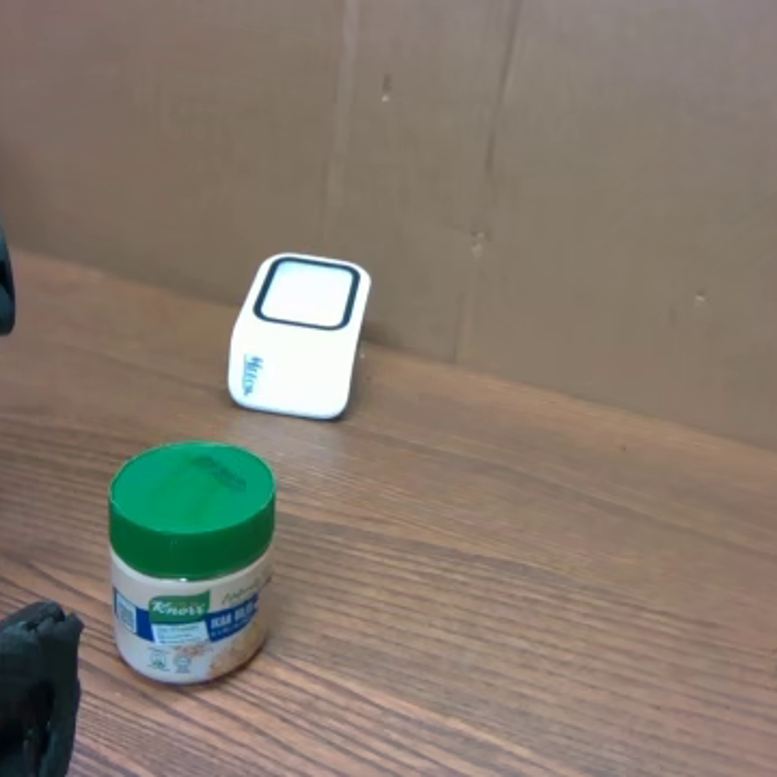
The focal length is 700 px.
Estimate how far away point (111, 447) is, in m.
0.447
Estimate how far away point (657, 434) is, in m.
0.596
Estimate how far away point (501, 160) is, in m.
0.586
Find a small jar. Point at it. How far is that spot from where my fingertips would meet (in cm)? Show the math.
Where the fingertips would meet: pixel (445, 642), depth ≈ 9.5 cm
Small jar: pixel (191, 514), depth ≈ 26.6 cm
Forward = object depth - fingertip depth = 26.6 - 9.5 = 17.1 cm
Right of the fingertips ≈ -9.7 cm
Down from the fingertips ≈ 1.5 cm
Total distance = √(forward² + right² + down²) = √(17.1² + (-9.7)² + 1.5²) = 19.7 cm
